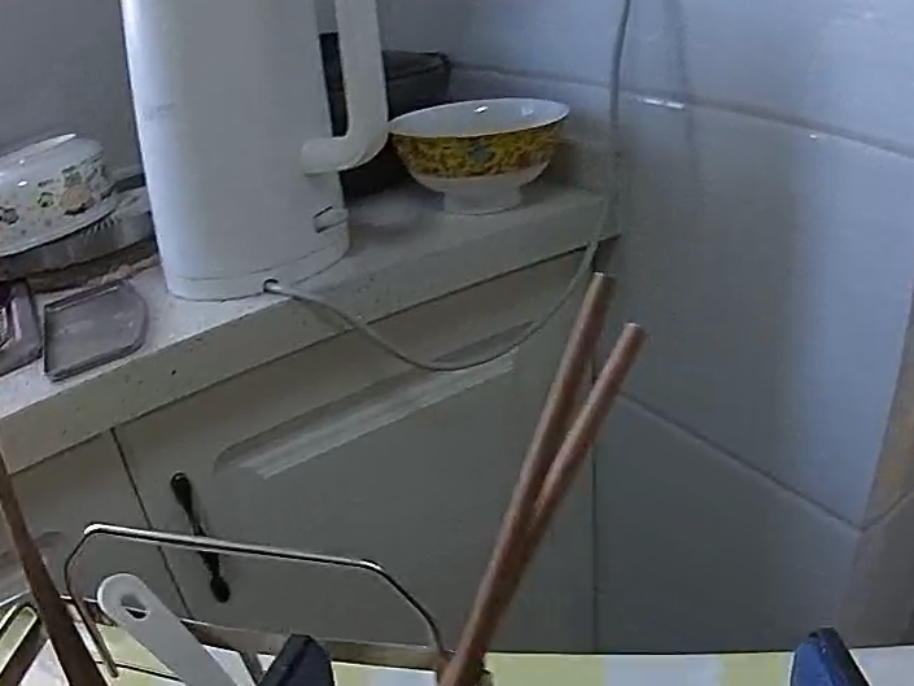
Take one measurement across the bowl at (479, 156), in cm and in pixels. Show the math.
Physical span ≈ 12.1 cm
Opposite edges: (403, 162), (553, 151)
Apparent span = √((553 − 403)² + (162 − 151)²) = 150 px
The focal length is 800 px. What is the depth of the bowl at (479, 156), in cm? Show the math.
Depth = focal length × physical span ÷ apparent span = 800 × 12.1 ÷ 150 = 64.5 cm
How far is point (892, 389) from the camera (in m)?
0.548
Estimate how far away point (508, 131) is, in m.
0.579
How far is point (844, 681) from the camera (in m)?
0.098
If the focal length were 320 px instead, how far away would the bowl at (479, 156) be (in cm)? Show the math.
Depth = focal length × physical span ÷ apparent span = 320 × 12.1 ÷ 150 = 25.8 cm
